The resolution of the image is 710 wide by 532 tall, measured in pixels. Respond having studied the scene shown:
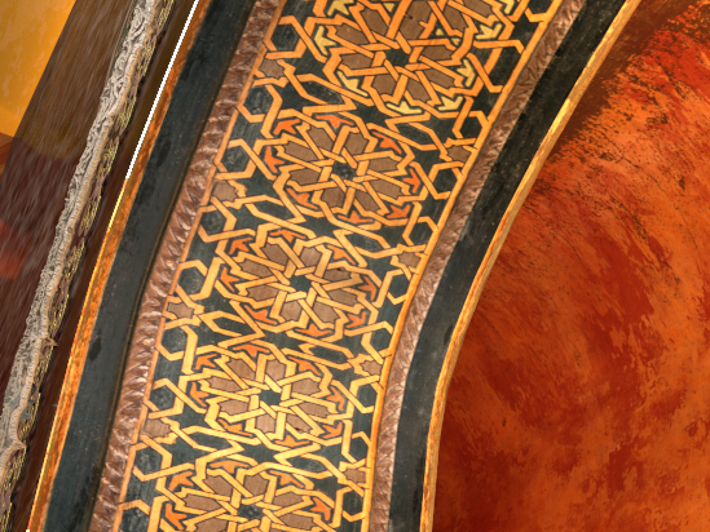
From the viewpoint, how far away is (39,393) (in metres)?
3.77

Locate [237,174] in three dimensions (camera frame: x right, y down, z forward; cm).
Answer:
(-34, -26, 371)

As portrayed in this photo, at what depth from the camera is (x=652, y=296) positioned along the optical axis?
6.25 meters

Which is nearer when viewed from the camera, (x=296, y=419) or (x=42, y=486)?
(x=42, y=486)

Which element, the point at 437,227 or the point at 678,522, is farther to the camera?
the point at 678,522

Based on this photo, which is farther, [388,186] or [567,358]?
[567,358]

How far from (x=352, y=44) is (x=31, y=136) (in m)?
4.24

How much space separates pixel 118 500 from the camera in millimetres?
3370

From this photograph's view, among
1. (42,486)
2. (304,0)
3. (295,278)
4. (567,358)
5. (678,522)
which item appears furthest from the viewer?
(567,358)

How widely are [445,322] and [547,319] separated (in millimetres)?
3116

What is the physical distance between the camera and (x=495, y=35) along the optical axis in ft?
12.0

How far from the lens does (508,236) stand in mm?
6719

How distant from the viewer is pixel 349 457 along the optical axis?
3.73m

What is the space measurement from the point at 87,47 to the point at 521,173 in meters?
2.90

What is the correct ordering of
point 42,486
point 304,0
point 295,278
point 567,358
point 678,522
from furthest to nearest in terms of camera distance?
point 567,358 > point 678,522 > point 295,278 > point 304,0 > point 42,486

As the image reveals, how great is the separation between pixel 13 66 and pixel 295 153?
5346mm

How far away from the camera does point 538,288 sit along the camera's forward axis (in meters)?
6.90

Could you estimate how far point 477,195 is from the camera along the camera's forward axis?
153 inches

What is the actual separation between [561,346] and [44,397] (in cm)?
384

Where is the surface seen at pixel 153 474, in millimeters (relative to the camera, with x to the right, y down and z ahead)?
(-554, 605, 3445)

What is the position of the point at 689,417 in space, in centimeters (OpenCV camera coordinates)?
(178, 81, 590)

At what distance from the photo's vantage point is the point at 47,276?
11.9 feet

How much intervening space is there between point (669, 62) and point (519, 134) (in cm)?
188
